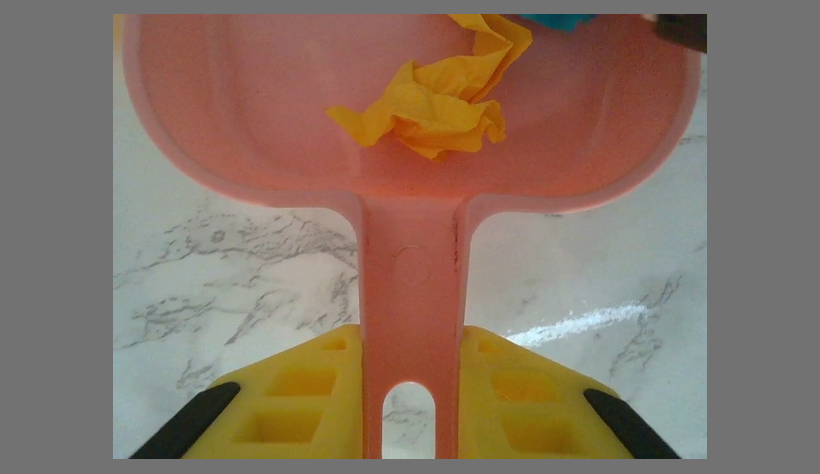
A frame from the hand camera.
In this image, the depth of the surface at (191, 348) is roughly 5 inches.
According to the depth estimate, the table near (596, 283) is 5 inches from the camera.
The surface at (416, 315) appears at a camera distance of 3 inches.
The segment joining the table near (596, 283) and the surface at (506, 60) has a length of 3 inches.
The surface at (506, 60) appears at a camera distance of 4 inches.
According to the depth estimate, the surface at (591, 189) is 3 inches from the camera.
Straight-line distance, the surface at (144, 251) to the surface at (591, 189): 6 inches.
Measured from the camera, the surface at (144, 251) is 5 inches away.
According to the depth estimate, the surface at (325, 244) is 5 inches from the camera.
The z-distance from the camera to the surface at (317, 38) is 5 inches.
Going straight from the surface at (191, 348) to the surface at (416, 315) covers 4 inches.
